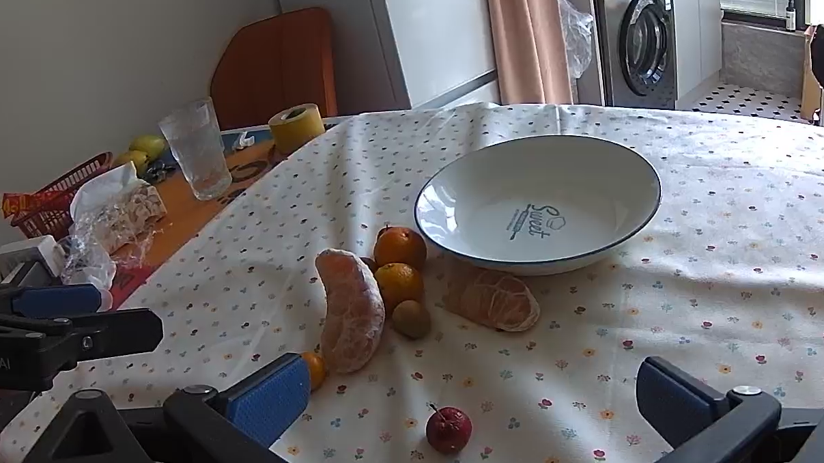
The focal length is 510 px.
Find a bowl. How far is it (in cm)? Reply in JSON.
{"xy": [538, 203], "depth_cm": 45.9}
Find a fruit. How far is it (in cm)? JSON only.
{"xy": [399, 281], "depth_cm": 36.3}
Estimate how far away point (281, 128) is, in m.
0.703
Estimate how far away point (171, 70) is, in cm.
122.4
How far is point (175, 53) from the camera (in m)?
1.216
